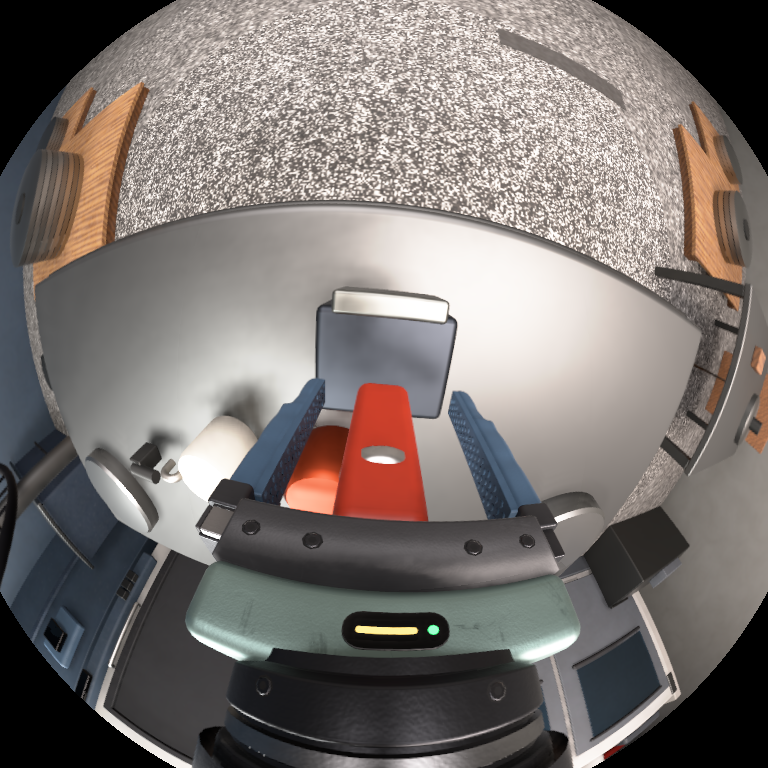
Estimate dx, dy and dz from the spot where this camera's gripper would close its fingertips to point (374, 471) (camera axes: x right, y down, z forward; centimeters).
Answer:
(-0.6, 1.9, -8.9)

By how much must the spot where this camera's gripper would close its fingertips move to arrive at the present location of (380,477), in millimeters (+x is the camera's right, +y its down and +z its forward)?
(-4, 20, -91)

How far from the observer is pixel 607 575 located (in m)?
1.579

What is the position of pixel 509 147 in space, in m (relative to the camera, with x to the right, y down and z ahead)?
(0.550, -1.036, 0.725)

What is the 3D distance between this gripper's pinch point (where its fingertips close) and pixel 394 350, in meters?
0.046

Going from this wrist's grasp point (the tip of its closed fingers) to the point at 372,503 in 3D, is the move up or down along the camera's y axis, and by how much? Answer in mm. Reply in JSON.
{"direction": "down", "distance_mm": 25}

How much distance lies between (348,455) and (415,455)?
0.93 inches

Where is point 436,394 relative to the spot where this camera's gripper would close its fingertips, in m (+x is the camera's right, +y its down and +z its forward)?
(0.040, 0.001, 0.046)

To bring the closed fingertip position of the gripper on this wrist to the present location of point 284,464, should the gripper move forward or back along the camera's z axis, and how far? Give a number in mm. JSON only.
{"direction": "back", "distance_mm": 74}

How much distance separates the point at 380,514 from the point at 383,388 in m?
0.080

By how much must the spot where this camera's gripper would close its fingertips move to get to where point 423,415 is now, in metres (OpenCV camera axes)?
(0.031, 0.019, 0.054)

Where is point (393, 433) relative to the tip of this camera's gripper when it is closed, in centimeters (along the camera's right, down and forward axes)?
(0.1, 1.1, -6.8)

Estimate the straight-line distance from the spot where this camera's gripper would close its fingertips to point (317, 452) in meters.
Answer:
0.152

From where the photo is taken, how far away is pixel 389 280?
0.261 m

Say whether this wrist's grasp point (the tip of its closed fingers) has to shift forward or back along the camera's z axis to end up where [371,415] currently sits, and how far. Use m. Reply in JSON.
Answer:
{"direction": "back", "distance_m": 0.057}

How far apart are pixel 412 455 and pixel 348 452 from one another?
0.022 meters

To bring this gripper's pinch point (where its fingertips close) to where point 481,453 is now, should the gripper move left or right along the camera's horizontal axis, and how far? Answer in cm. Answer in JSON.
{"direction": "right", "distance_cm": 4.0}

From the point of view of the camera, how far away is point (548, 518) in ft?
0.219

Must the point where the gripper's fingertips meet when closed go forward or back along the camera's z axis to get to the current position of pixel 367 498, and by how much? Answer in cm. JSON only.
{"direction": "back", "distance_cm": 10.0}

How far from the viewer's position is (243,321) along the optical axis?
0.907 feet
